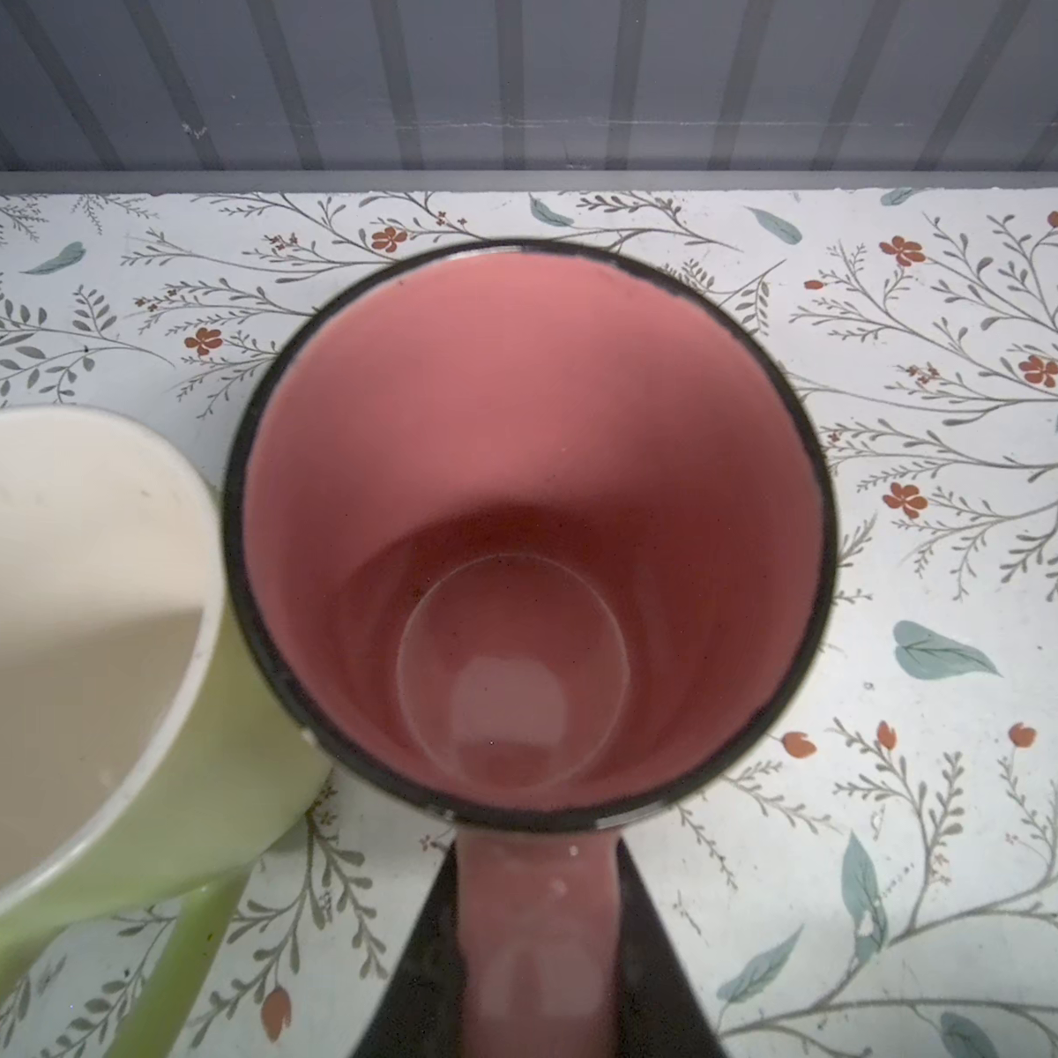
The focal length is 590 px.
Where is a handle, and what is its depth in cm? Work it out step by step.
Location: (536, 887)
Opposite edges: (458, 944), (618, 944)
Apparent size = 618 - 458 = 160 px
True size: about 2.0 cm
Distance = focal length * true size / apparent size = 590 * 2.0 / 160 = 7.4 cm
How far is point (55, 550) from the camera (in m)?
0.14
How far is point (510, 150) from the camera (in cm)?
32.4
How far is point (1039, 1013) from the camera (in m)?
0.15
